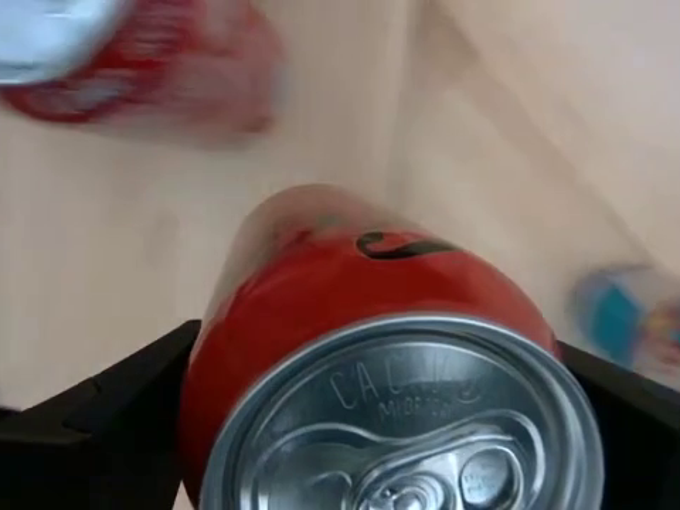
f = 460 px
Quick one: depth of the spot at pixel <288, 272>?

7.1 centimetres.

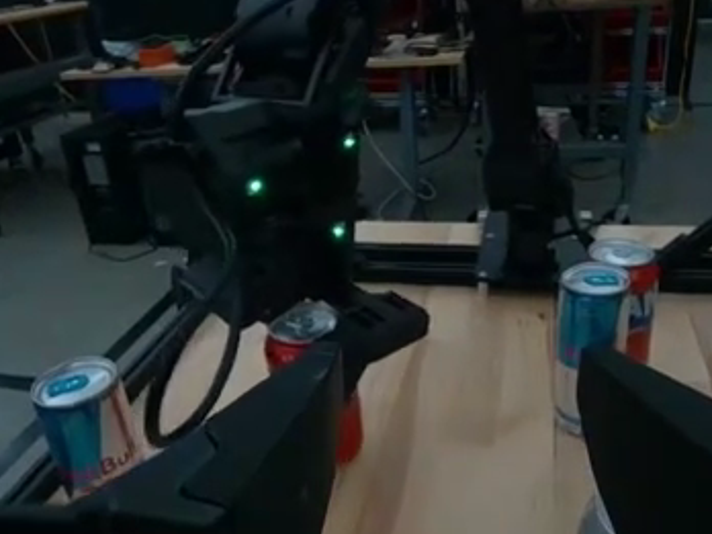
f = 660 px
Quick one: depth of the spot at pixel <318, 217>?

40.7 centimetres.

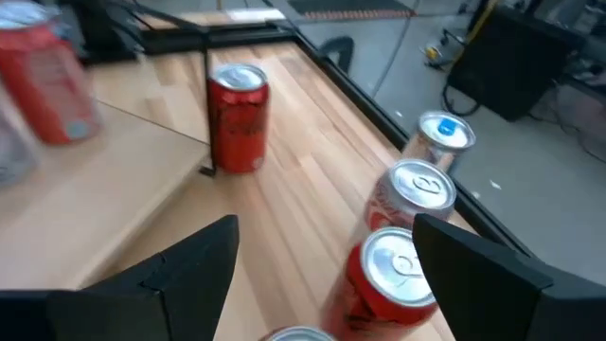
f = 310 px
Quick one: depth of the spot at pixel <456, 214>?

39.0 centimetres.

